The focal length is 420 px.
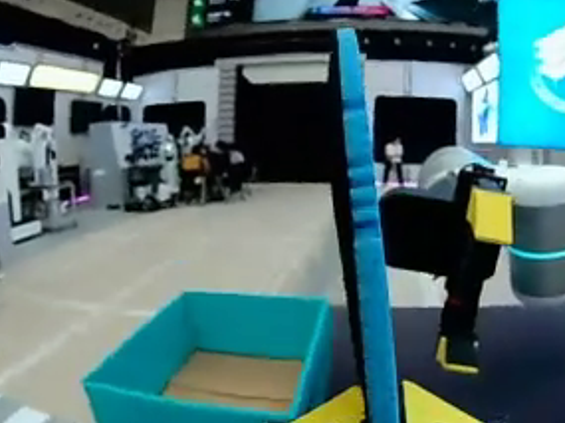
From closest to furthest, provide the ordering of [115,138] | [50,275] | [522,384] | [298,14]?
1. [522,384]
2. [50,275]
3. [298,14]
4. [115,138]

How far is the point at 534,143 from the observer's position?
1.341 metres

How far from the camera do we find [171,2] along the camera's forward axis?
258.74 inches

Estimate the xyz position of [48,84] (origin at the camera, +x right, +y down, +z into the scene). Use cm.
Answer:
(-394.3, -199.7, 587.2)

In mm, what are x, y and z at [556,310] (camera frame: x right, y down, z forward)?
(706, 266, 909)

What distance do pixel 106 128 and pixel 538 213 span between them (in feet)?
24.447

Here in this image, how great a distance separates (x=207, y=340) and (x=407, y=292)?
2674 mm

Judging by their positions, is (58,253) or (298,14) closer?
(58,253)

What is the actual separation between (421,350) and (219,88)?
6.792m

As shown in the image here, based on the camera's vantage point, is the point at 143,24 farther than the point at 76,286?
Yes

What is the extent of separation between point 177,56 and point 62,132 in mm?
2368

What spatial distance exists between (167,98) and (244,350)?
274.81 inches

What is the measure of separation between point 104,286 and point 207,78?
14.558 ft

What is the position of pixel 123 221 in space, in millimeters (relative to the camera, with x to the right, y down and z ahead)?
(-2589, 141, 6453)

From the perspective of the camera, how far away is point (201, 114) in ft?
23.404

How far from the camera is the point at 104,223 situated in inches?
250.69

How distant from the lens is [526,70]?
52.23 inches

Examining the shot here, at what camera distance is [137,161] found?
7.070 metres

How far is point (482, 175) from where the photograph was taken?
10.85 inches

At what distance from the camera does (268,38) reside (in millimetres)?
6683

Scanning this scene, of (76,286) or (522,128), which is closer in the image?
(522,128)

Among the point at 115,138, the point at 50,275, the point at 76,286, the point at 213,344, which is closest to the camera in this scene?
the point at 213,344

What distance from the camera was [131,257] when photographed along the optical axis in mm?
4603
